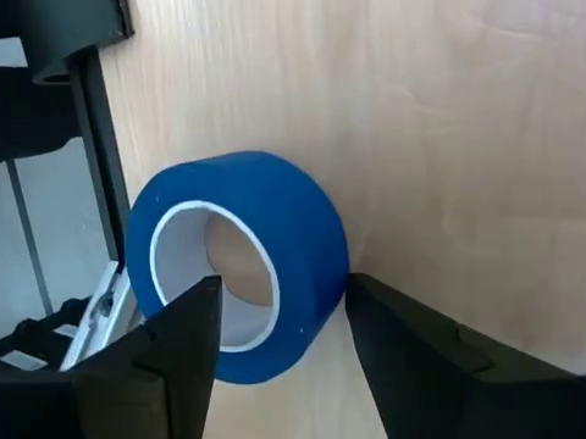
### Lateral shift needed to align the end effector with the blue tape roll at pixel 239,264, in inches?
0.5 in to the left, approximately.

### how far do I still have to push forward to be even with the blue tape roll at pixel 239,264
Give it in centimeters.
The blue tape roll at pixel 239,264: 1.7 cm.

